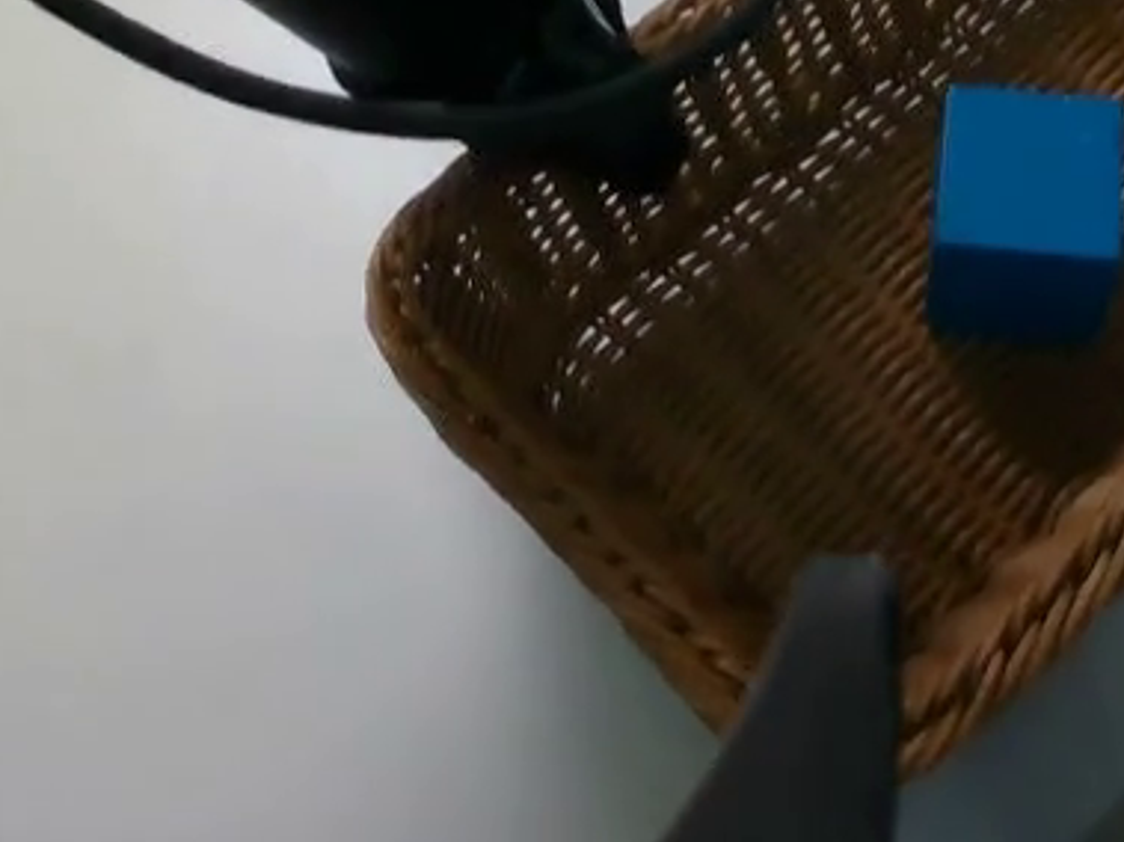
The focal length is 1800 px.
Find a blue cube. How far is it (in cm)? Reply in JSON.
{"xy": [1033, 209], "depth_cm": 48.2}
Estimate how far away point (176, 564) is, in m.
0.507
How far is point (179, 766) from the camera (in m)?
0.476
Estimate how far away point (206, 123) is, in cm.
59.2
